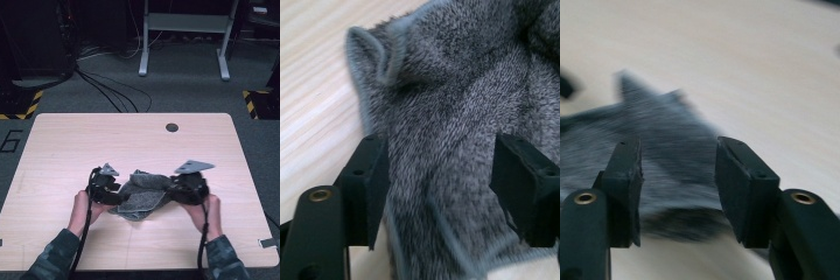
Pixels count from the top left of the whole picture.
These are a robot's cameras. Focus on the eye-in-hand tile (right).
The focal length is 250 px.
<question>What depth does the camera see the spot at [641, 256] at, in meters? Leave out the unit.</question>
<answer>0.190</answer>
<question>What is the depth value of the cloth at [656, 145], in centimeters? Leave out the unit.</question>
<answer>22.8</answer>
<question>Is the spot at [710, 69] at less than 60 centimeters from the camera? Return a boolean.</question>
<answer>true</answer>
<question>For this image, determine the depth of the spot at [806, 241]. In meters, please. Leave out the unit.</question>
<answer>0.059</answer>
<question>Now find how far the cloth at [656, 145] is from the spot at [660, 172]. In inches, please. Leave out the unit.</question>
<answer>1.0</answer>
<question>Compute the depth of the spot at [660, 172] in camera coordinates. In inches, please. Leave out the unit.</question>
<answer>8.7</answer>
